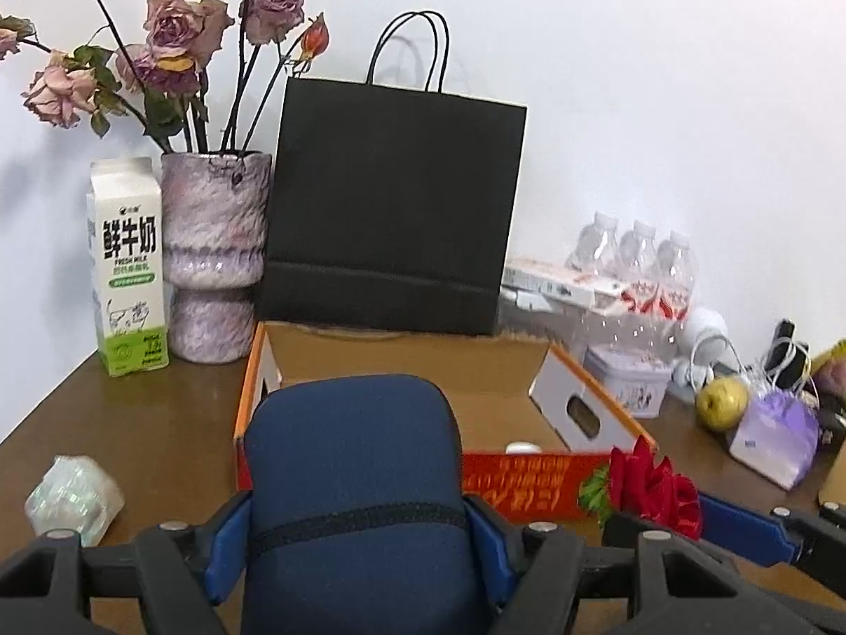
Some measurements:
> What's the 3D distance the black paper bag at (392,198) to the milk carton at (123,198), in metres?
0.277 metres.
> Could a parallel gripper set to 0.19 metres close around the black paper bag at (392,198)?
No.
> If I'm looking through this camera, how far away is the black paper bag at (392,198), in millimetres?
520 millimetres.
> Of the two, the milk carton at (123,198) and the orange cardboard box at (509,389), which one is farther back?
The orange cardboard box.
